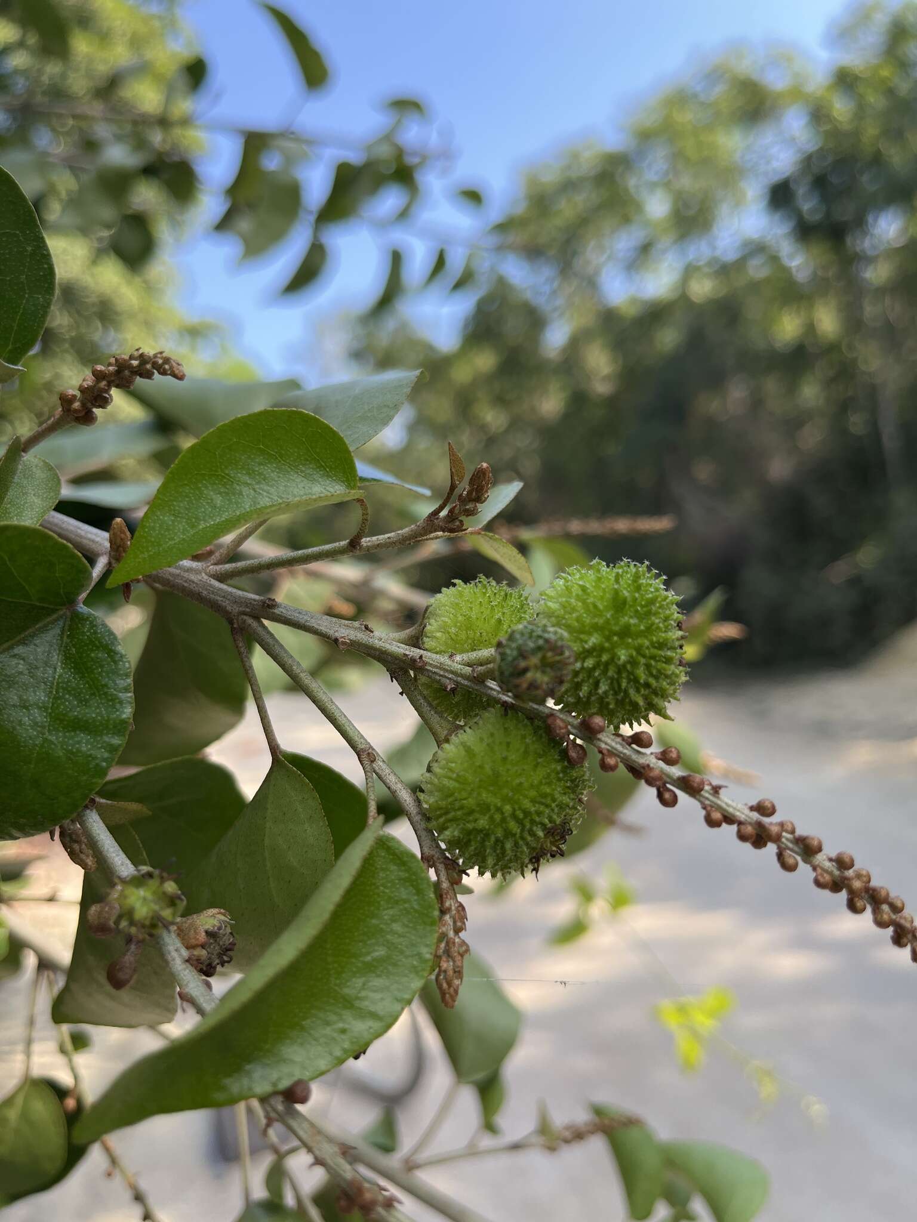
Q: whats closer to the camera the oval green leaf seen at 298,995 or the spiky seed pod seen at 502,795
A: oval green leaf
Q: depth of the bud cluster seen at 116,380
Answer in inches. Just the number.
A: 5.9
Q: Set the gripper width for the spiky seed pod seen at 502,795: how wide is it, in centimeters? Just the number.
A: 1.8
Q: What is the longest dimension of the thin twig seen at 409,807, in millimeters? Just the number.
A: 50
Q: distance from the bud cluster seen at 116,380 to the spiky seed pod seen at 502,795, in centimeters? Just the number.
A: 7.5
